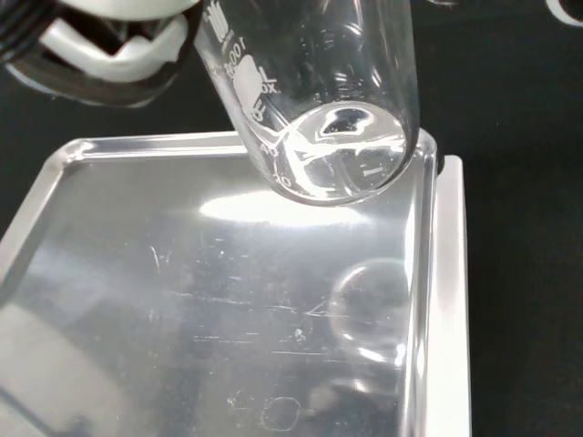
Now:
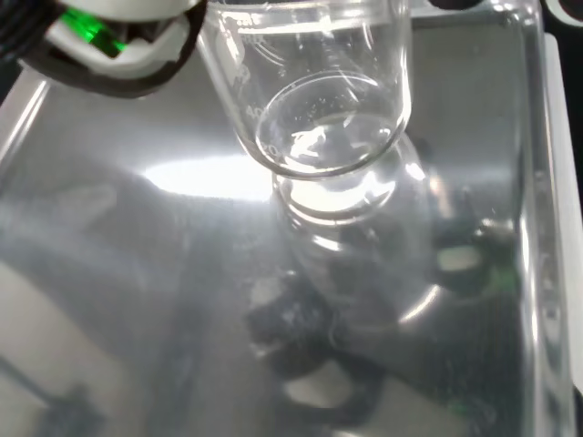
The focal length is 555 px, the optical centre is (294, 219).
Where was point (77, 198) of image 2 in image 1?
[78, 291]
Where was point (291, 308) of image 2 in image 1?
[238, 389]
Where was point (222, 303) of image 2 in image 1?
[186, 384]
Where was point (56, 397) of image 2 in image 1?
out of view
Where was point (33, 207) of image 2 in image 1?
[43, 297]
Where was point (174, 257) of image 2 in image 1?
[151, 344]
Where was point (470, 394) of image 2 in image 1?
out of view
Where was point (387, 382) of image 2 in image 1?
out of view
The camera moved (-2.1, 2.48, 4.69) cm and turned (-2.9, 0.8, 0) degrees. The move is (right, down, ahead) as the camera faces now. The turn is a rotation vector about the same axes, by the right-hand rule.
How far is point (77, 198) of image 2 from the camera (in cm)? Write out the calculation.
In image 1: (78, 291)
Lens distortion: small
Corrected for the turn = (78, 291) rotated by (2.9, -0.8, 0) degrees = (70, 263)
Parallax in y = 263 - 198 = 65 px
Pixels from centre = 263 - 219 = 44 px
Depth = (focal length * move down - pixels from centre * move ahead) / parallax = (555 * 2.48 - 44 * 4.69) / 65 = (1376.4 - 206.36) / 65 = 1170.04 / 65 = 18.0 cm
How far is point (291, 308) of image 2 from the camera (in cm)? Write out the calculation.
In image 1: (238, 389)
Lens distortion: small
Corrected for the turn = (238, 389) rotated by (2.9, -0.8, 0) degrees = (231, 359)
Parallax in x = 231 - 291 = -60 px
Pixels from centre = 231 - 294 = -63 px
Depth = (focal length * move right - pixels from centre * move ahead) / parallax = (555 * (-2.1) - (-63) * 4.69) / (-60) = (-1165.5 - (-295.47)) / (-60) = -870.03 / (-60) = 14.5 cm
